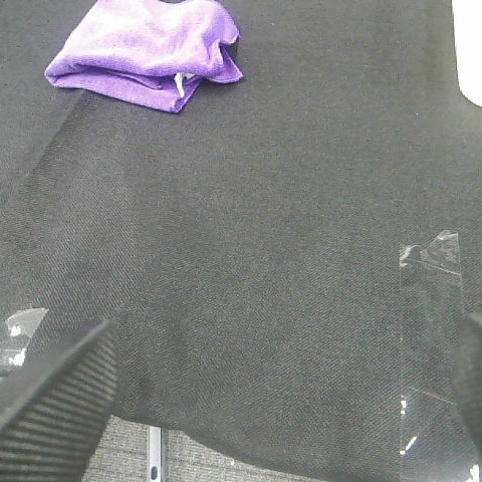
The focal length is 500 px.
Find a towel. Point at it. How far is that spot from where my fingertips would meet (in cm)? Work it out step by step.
Where the fingertips would meet: pixel (284, 354), depth ≈ 12.0 cm
Towel: pixel (146, 52), depth ≈ 45.3 cm
Ahead = object depth − fingertip depth = 45.3 − 12.0 = 33.3 cm
Right of the fingertips ≈ -12.3 cm
Down from the fingertips ≈ -18.5 cm
Distance = √(ahead² + right² + down²) = √(33.3² + (-12.3)² + (-18.5)²) = 40.0 cm
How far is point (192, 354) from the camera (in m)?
0.327
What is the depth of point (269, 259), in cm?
36.4
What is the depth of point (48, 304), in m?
0.351
